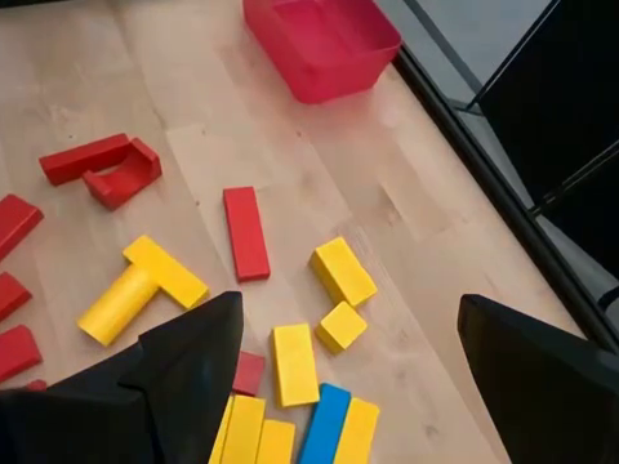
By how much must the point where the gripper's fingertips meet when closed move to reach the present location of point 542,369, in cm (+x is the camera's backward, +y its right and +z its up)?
(3.5, 2.9, -0.5)

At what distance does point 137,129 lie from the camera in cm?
42.7

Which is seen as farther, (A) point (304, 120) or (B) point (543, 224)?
(B) point (543, 224)

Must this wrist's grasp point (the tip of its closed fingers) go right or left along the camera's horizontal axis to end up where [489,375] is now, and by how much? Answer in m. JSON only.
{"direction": "right", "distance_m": 0.027}

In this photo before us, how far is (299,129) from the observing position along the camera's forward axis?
0.47m

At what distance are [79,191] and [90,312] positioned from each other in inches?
5.09

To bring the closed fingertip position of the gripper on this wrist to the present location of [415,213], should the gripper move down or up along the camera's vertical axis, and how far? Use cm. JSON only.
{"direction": "up", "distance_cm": 3.9}

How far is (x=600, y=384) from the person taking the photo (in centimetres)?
6.1

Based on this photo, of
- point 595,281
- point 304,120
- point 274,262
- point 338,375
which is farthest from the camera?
point 595,281

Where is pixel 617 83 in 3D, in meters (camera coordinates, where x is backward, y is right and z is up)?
(-1.188, 0.900, 0.436)

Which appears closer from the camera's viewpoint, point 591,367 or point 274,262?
point 591,367

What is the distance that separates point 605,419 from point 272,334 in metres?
0.29

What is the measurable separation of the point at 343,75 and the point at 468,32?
192.7cm

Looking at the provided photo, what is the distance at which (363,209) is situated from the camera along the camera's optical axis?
435 millimetres

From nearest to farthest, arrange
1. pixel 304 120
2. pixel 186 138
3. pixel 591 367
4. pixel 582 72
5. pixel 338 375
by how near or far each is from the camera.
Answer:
pixel 591 367 < pixel 338 375 < pixel 186 138 < pixel 304 120 < pixel 582 72

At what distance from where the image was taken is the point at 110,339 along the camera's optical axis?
1.042 ft

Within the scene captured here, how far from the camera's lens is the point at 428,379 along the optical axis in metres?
0.37

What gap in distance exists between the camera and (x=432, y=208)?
453 mm

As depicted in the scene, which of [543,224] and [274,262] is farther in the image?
[543,224]

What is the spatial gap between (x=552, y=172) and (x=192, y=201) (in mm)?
1457

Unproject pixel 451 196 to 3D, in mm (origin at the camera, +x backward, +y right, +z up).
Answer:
(-465, 161, 40)

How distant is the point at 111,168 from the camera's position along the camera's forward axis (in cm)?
39.7

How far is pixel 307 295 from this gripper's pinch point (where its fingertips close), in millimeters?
275

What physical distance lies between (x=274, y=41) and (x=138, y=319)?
333mm

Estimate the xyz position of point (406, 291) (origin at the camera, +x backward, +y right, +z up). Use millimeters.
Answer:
(-401, 95, -58)

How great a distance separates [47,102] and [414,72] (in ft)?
1.37

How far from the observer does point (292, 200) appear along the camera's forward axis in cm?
42.4
